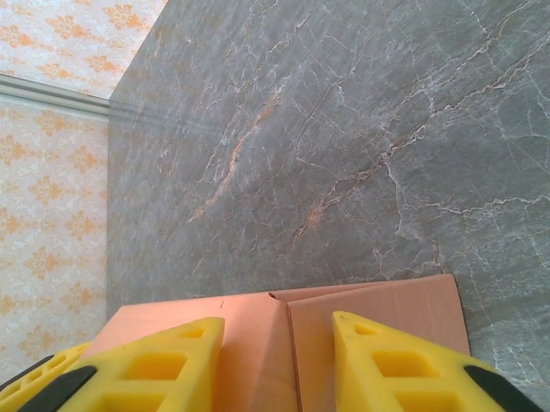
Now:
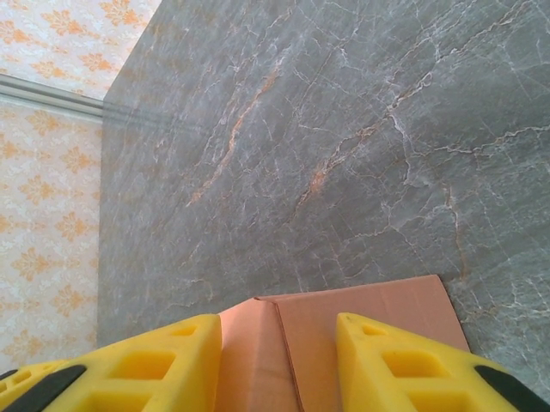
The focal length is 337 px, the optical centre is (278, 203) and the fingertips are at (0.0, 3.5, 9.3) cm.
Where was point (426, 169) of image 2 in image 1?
[417, 223]
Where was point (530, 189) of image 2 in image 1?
[515, 260]
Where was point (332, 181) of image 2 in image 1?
[327, 220]
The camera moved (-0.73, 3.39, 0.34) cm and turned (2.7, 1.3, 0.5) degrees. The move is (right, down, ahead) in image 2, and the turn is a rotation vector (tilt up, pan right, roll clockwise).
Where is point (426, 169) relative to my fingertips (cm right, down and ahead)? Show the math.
In image 1: (417, 223)
Lens distortion: small
With the camera's turn undone = (417, 223) rotated by (-2.7, -1.3, -0.5) degrees = (409, 238)
Shift in y = 238 - 169 = 69 px
Pixels from centre = 238 - 203 = 35 px
Depth = (focal length × move down - pixels from centre × move ahead) / shift = (337 × 3.39 - 35 × 0.34) / 69 = (1142.43 - 11.9) / 69 = 1130.53 / 69 = 16.4 cm
Right of the camera = (x - centre x) × depth / focal length = (426 - 278) × 16.4 / 337 = 7.2 cm
Down from the camera = (y - centre y) × depth / focal length = (169 - 203) × 16.4 / 337 = -1.7 cm
Offset = (right, down, depth) - fingertips = (7.2, -1.7, 16.4) - (0.0, 3.5, 9.3) = (7.2, -5.2, 7.1) cm
Between the fingers? no
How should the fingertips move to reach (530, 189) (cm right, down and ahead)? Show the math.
In image 1: (515, 260)
Lens distortion: small
With the camera's turn undone = (515, 260) rotated by (-2.7, -1.3, -0.5) degrees = (506, 273)
Shift in y = 273 - 189 = 84 px
Pixels from centre = 273 - 203 = 70 px
Depth = (focal length × move down - pixels from centre × move ahead) / shift = (337 × 3.39 - 70 × 0.34) / 84 = (1142.43 - 23.8) / 84 = 1118.63 / 84 = 13.3 cm
Right of the camera ≈ 10.1 cm
Down from the camera ≈ -0.6 cm
Offset = (right, down, depth) - fingertips = (10.1, -0.6, 13.3) - (0.0, 3.5, 9.3) = (10.1, -4.1, 4.0) cm
Between the fingers? no
